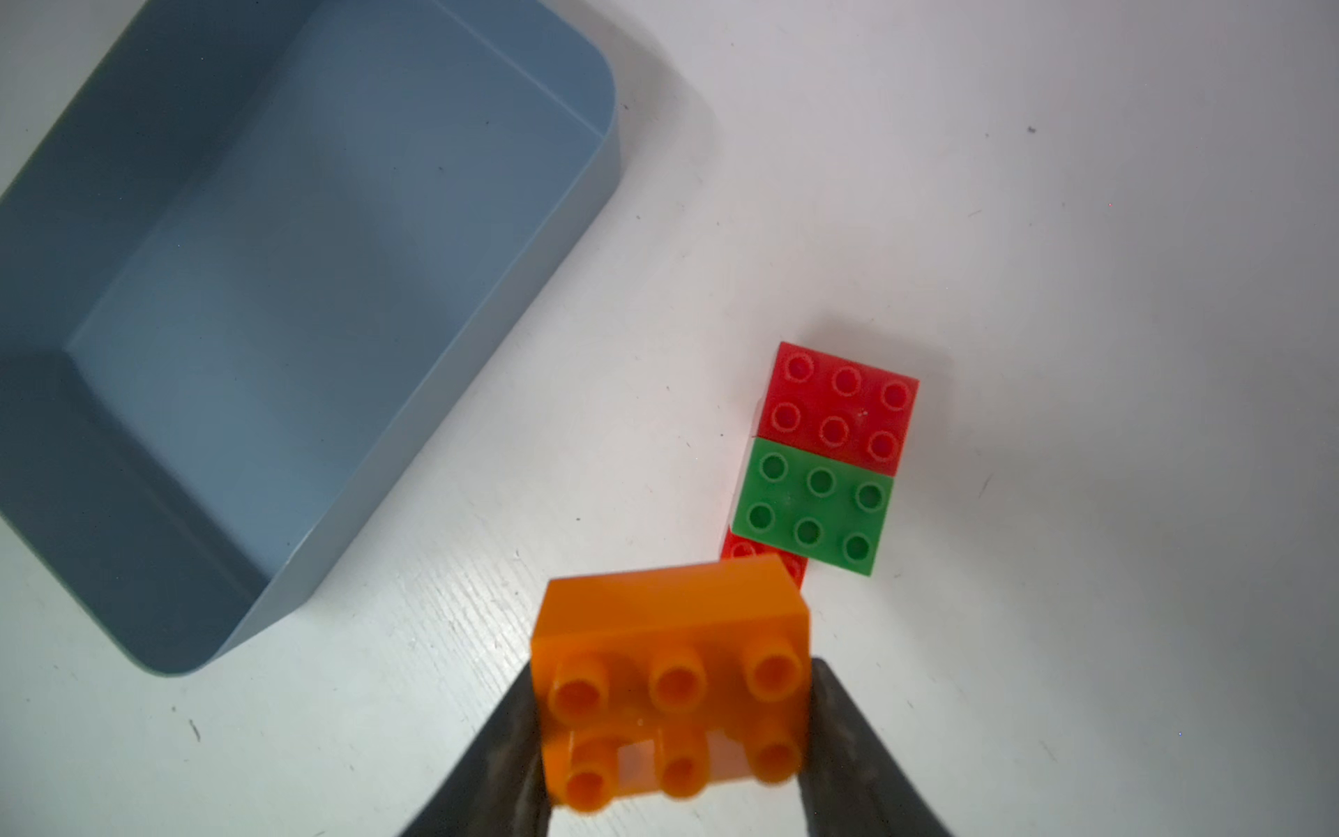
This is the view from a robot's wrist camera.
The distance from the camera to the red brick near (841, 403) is 16.3cm.
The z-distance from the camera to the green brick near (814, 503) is 15.9cm.
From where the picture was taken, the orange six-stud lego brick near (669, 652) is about 7.1cm away.
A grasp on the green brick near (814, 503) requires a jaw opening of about 3.2cm.
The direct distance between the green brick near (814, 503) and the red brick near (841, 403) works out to 3.3cm.
